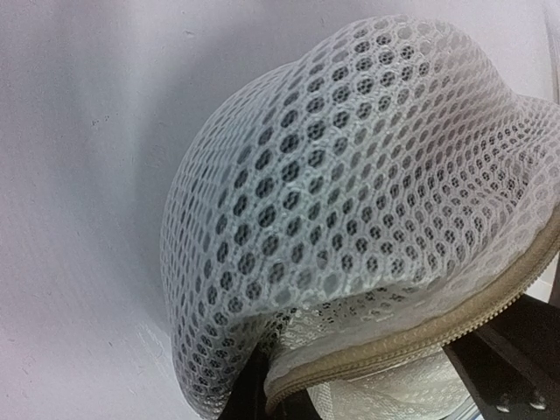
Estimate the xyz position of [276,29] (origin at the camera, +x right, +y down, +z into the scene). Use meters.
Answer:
(0.001, -0.071, 0.107)

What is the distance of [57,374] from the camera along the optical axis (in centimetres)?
10.0

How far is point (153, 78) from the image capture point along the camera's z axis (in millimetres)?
96

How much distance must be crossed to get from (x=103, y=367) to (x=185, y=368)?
0.074 metres

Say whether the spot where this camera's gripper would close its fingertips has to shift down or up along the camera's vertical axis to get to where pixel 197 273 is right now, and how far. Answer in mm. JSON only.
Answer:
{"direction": "up", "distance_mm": 38}

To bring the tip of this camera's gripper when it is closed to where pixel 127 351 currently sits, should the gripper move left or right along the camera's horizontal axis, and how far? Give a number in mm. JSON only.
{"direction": "left", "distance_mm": 63}

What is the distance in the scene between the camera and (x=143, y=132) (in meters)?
0.099

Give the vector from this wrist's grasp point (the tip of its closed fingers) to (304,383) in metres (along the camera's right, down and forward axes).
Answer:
(0.008, -0.014, -0.037)

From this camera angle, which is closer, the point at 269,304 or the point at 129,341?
the point at 269,304

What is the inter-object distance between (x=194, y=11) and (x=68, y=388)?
0.177 m

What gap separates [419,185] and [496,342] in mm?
44

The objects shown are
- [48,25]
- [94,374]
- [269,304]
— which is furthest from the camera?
[94,374]

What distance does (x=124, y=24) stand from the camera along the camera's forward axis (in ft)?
0.287

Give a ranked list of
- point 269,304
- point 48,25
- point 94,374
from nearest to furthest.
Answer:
point 269,304, point 48,25, point 94,374

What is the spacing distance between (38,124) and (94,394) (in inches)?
4.87

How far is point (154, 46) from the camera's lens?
0.093 meters

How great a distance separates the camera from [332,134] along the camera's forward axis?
0.054m

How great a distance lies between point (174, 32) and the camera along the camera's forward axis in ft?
0.311

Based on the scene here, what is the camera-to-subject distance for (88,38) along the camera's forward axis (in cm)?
8.4

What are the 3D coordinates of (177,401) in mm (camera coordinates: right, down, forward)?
(-48, 99, 123)

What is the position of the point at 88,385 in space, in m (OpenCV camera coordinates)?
(-0.088, 0.086, 0.106)

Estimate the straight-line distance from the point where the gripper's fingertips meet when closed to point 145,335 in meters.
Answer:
0.057

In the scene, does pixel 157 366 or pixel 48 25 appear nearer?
pixel 48 25

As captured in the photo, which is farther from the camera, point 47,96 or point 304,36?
point 304,36

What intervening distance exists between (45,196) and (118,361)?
0.078 meters

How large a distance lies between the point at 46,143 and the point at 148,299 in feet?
0.239

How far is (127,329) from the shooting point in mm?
109
